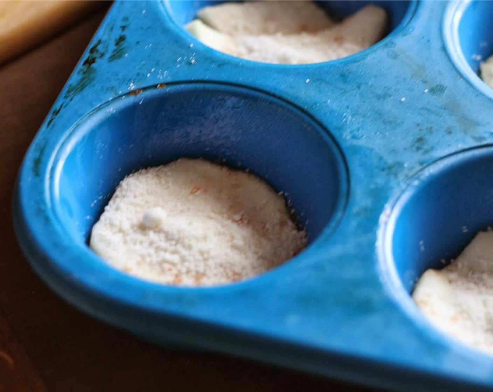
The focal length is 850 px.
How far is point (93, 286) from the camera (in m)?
0.185
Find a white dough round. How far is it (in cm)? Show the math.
Position in the image: (196, 225)
Opposite edges: (95, 225), (304, 232)
Size in the image = sqrt((304 - 95)^2 + (232 - 225)^2) = 209 px
Actual size: about 5.3 cm
Depth = focal length * actual size / size in the image = 850 * 5.3 / 209 = 21.6 cm
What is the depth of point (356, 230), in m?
0.193
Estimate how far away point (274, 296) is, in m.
0.183
